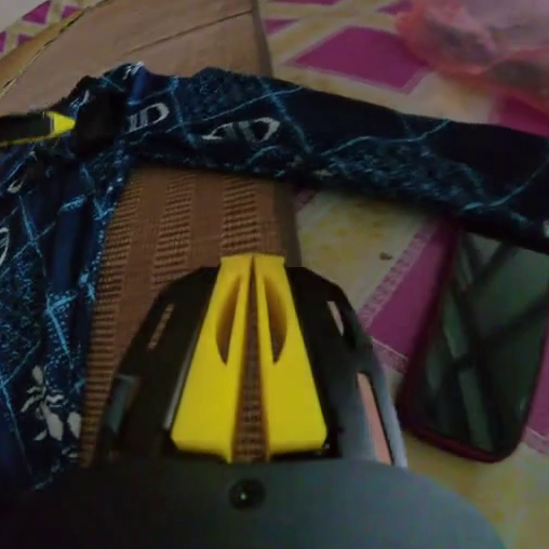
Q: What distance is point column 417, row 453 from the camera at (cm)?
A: 20.1 centimeters
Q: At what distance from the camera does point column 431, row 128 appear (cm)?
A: 31.3 centimeters
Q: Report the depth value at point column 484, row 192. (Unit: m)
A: 0.261 meters
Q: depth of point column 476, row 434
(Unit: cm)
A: 18.9 centimeters
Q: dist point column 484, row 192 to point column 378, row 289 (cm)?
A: 15.1 centimeters
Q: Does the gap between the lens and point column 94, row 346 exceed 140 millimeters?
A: yes
